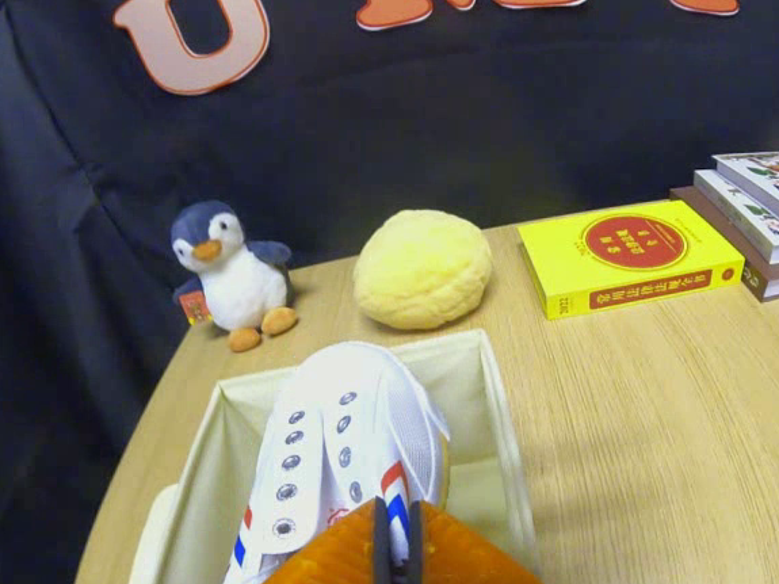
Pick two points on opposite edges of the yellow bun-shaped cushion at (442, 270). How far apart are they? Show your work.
Physical span ≈ 15.7 cm
Endpoints: (354, 270), (492, 270)
Span in the image = 492 - 354 = 138 px
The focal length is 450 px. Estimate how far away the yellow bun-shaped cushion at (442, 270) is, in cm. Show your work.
Distance = focal length * physical span / span in the image = 450 * 15.7 / 138 = 51.2 cm
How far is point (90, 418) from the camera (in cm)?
85.7
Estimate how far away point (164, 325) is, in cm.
94.9
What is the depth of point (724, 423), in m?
0.312
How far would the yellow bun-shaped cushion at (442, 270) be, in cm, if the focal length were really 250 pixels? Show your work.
Distance = focal length * physical span / span in the image = 250 * 15.7 / 138 = 28.4 cm
